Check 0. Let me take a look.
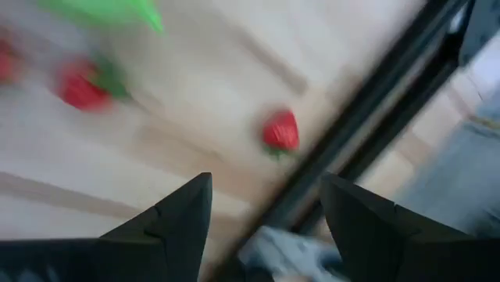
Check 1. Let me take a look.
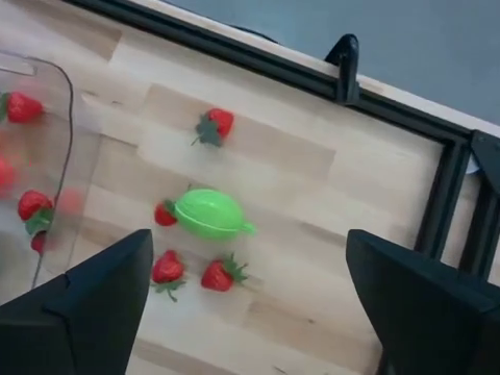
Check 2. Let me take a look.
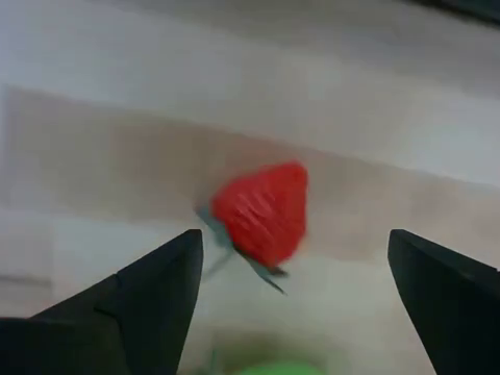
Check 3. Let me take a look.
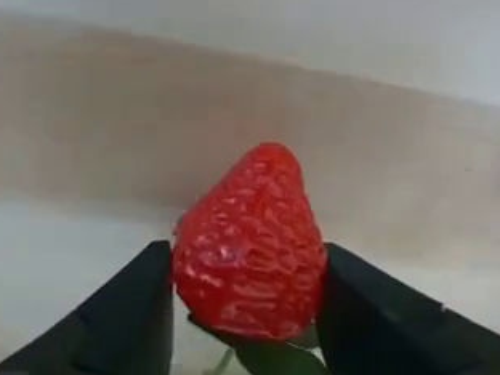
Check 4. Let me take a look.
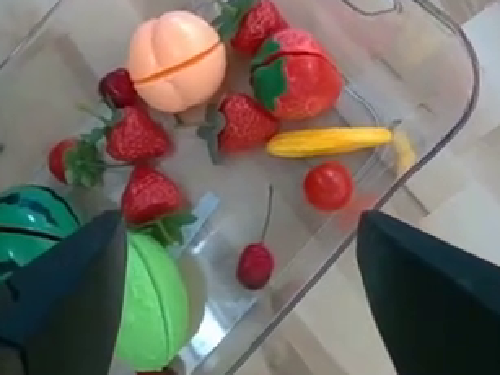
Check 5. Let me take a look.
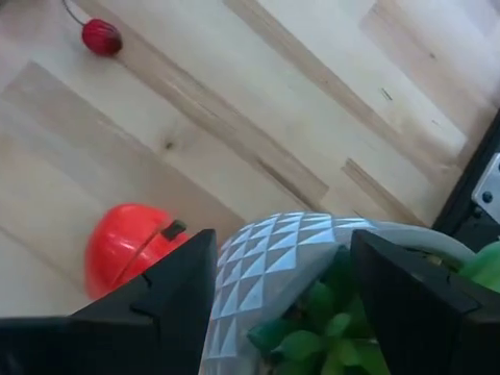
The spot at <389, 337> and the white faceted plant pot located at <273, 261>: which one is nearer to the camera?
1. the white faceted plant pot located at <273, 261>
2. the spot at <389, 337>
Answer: 2
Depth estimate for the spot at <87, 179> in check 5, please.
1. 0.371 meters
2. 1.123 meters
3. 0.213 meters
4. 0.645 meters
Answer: 3
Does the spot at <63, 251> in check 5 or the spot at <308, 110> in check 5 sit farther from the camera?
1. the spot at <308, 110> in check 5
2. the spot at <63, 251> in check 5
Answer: 1
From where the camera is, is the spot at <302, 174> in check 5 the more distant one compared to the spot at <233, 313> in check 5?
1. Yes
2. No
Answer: 1
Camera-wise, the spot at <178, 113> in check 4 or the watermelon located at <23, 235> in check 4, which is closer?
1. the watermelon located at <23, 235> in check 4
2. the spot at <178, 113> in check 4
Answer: 1
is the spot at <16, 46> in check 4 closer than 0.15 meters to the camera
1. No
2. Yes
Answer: 1
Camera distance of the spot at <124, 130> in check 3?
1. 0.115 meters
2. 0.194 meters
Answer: 1
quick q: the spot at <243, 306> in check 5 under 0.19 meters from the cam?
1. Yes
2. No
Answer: 1
